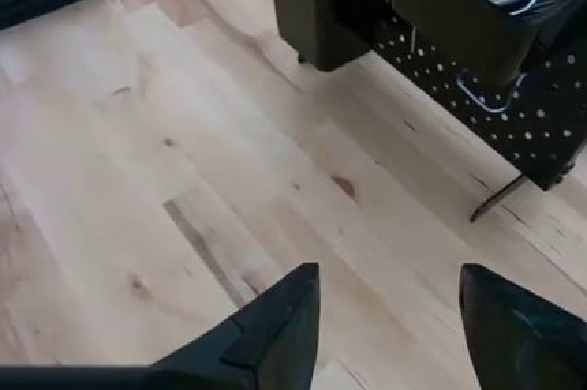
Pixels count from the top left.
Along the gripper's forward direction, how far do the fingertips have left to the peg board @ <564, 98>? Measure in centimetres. 22.3 centimetres
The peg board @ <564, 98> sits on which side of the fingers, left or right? right
